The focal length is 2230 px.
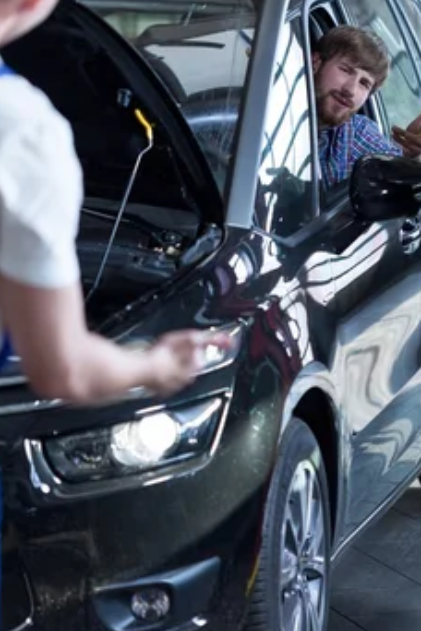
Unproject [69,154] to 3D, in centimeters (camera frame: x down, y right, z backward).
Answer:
(-21, -18, -284)

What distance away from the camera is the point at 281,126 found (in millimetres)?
5394

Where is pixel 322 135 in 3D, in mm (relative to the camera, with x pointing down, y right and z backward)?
(-473, 293, -5838)

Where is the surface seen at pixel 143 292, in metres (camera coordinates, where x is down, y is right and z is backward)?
(-0.05, -0.15, -4.90)

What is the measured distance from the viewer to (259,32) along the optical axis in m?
5.52

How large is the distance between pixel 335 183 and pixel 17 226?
299 centimetres

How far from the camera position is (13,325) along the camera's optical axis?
9.44 feet

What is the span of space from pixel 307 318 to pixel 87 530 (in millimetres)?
900

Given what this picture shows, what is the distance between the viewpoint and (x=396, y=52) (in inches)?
269

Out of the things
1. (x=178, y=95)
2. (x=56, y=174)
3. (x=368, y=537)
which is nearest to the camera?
(x=56, y=174)

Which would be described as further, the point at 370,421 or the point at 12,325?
the point at 370,421

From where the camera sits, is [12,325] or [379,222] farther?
[379,222]

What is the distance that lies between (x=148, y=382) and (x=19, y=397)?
1.59m

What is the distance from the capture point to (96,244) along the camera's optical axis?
17.0 feet

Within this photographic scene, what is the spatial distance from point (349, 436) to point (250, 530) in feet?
2.63

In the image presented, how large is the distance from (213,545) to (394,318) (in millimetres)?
1371

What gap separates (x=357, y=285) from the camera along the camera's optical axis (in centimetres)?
550

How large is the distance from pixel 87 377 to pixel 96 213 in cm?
242

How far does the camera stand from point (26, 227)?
2784mm

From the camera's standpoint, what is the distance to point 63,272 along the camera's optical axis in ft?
9.29

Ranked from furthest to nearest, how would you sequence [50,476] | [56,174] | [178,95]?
[178,95] > [50,476] > [56,174]

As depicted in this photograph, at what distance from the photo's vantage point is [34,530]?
14.6ft

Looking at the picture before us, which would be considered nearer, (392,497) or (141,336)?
(141,336)
